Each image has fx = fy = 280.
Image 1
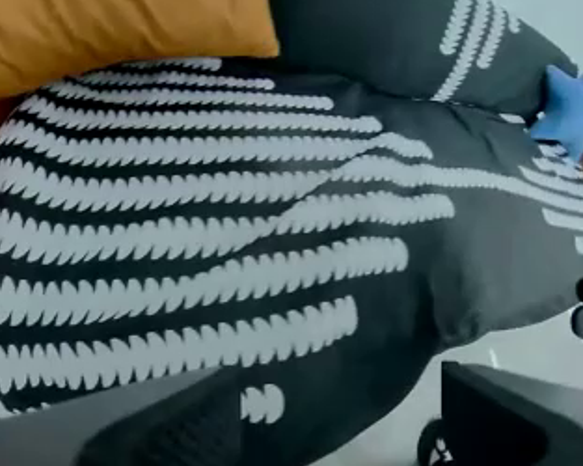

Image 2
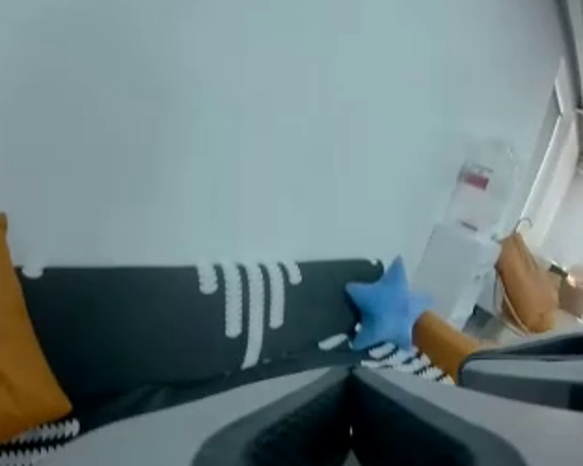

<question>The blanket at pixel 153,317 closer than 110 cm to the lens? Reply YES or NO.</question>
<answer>YES.</answer>
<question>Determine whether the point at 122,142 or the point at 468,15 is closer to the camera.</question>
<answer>The point at 122,142 is in front.</answer>
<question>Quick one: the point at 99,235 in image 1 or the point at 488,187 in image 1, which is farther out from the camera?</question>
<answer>Probably the point at 488,187 in image 1.</answer>
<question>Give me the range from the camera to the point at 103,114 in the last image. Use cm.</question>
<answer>It's roughly 47.6 cm from the lens.</answer>
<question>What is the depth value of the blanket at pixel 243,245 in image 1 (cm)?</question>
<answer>The camera is 30.5 cm from the blanket at pixel 243,245 in image 1.</answer>
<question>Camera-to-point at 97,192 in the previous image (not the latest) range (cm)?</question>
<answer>About 29.8 cm.</answer>
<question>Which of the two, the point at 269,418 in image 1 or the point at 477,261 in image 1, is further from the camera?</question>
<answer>Probably the point at 477,261 in image 1.</answer>
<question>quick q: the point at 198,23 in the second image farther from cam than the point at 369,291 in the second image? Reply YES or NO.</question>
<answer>NO.</answer>
